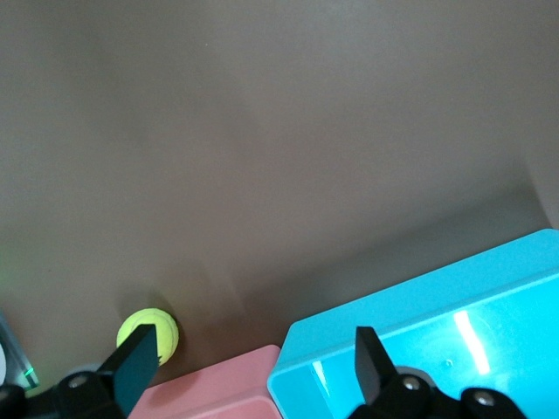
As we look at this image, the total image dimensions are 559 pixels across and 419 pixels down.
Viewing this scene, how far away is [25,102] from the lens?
37.5 centimetres

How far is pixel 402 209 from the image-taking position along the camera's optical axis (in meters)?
0.35

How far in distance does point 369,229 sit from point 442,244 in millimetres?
78

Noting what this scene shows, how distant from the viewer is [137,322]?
378 mm

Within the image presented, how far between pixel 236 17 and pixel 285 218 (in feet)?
0.69

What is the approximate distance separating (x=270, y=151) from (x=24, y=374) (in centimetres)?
44.7

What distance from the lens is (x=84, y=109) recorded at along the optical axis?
36.9 cm

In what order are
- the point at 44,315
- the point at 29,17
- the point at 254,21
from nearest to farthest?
1. the point at 254,21
2. the point at 29,17
3. the point at 44,315

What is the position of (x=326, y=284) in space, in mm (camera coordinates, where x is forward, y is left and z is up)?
(377, -50, -82)

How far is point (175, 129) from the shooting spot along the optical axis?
1.187ft

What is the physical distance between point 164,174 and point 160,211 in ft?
0.14

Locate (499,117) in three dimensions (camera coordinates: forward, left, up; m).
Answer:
(0.323, -0.210, 0.090)

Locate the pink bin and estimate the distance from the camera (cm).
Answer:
[219,384], 35.2 cm

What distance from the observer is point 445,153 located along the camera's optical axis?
1.100ft

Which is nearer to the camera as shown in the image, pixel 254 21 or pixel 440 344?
pixel 254 21

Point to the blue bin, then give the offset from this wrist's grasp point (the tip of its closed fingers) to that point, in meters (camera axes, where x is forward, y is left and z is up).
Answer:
(454, 324), offset (0.208, -0.202, -0.066)

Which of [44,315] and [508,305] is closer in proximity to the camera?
[508,305]

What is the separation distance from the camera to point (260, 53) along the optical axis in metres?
0.34

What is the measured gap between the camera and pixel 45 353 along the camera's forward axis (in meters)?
0.44
